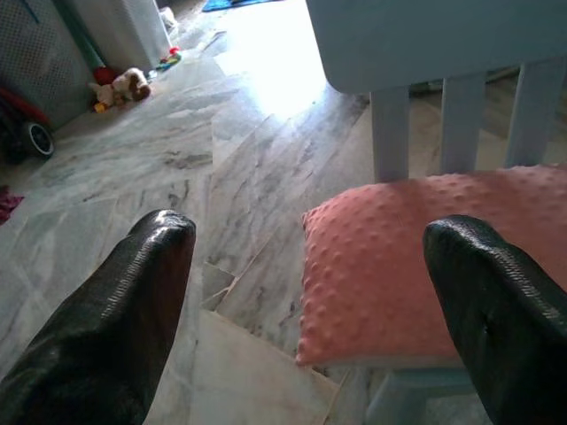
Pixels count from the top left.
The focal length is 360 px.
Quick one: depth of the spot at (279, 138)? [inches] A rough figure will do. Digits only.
47

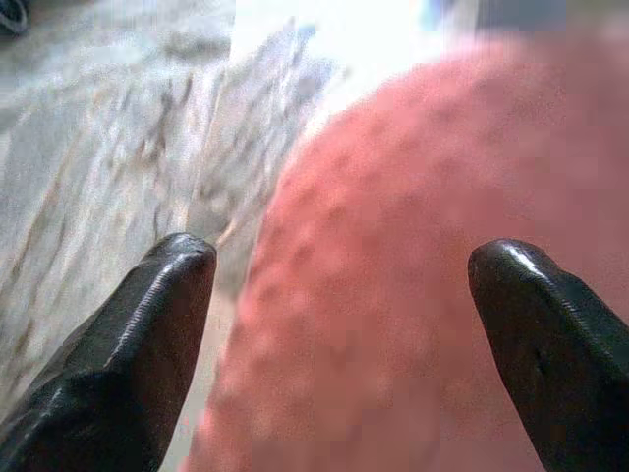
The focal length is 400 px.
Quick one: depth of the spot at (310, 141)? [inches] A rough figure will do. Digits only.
7

